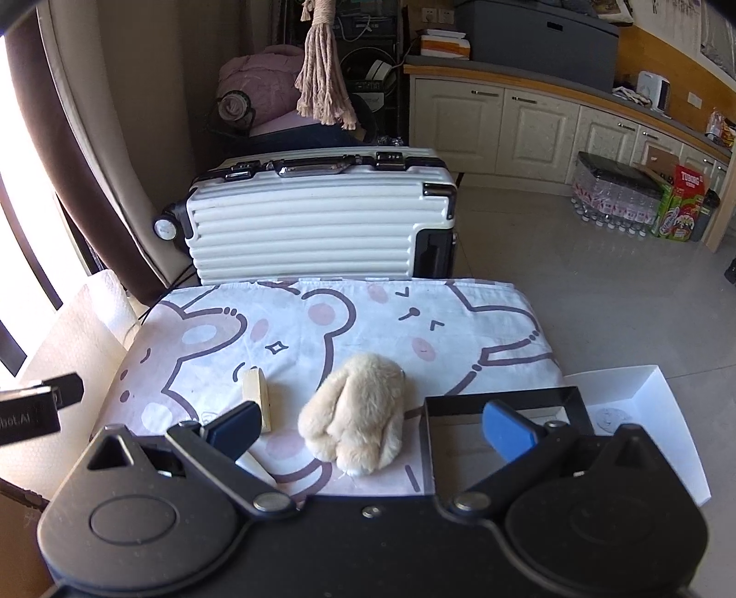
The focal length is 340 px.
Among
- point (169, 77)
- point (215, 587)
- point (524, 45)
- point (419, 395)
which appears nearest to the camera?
point (215, 587)

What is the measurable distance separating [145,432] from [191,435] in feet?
1.53

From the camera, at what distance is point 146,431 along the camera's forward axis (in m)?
0.41

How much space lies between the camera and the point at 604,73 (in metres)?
1.02

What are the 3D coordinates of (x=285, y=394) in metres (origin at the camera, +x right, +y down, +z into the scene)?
(-0.126, 0.104, 0.461)

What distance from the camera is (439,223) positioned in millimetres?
558

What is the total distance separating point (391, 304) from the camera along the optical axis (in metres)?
0.58

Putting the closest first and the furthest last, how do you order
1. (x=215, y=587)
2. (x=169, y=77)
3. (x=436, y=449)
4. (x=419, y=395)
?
(x=215, y=587)
(x=436, y=449)
(x=419, y=395)
(x=169, y=77)

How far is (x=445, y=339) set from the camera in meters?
0.53

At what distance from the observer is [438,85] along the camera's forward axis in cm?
105.3

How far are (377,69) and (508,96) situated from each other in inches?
20.73

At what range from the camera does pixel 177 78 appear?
0.55m

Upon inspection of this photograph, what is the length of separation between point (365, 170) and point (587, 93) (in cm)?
119.8

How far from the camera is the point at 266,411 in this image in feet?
1.36

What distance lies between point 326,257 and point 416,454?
14.63 inches

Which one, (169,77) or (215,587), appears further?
(169,77)

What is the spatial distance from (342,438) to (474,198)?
1.20m

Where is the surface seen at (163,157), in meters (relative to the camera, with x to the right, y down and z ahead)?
(-0.446, -0.343, 0.561)

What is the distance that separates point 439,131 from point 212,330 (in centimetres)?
113.4

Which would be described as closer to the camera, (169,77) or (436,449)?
(436,449)

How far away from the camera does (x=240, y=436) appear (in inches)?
3.99

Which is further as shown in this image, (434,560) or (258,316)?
(258,316)

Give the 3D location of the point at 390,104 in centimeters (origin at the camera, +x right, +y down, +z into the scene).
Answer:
(5.5, -80.6, 109.7)
